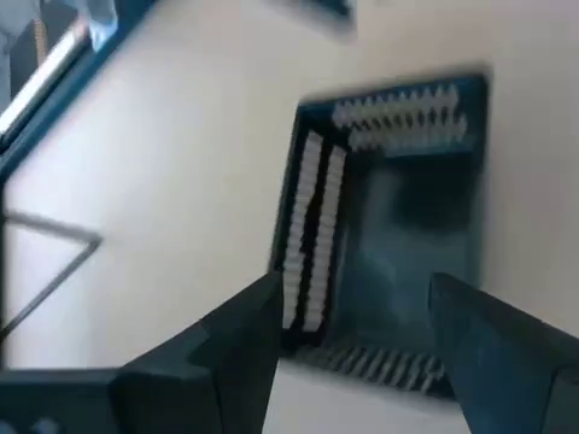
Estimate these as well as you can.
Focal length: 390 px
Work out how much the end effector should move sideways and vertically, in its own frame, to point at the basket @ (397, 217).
3.8 cm right; 2.9 cm down
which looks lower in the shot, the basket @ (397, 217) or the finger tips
the finger tips
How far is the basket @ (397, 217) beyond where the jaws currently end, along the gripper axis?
approximately 14.2 cm
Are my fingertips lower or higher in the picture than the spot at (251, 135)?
lower
